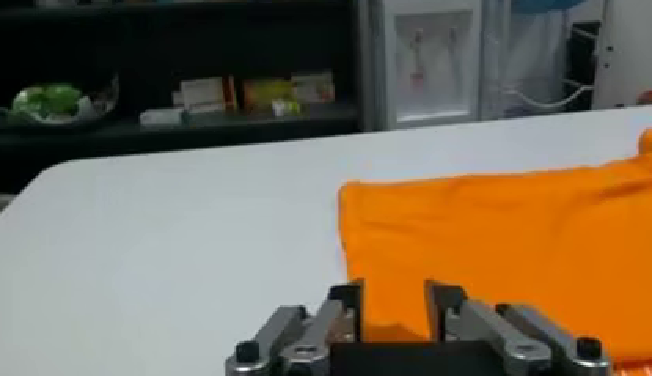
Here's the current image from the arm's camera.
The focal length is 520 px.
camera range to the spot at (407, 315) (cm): 32.3
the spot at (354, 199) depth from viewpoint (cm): 46.0
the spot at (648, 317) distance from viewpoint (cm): 29.8
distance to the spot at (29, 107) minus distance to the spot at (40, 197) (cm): 112.0
